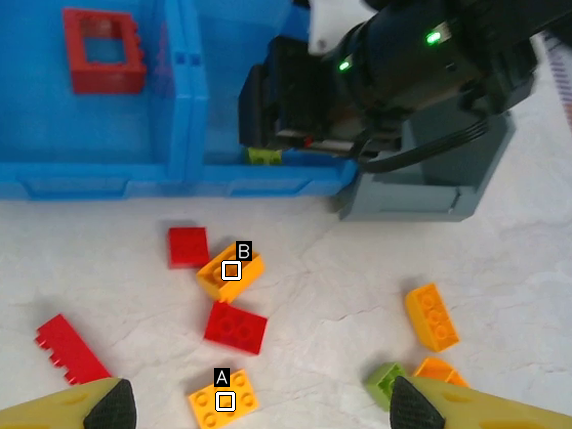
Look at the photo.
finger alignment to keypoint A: left by 2.7 cm, then down by 16.8 cm
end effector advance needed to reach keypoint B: 22.6 cm
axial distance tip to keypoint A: 15.5 cm
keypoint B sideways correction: left by 2.4 cm
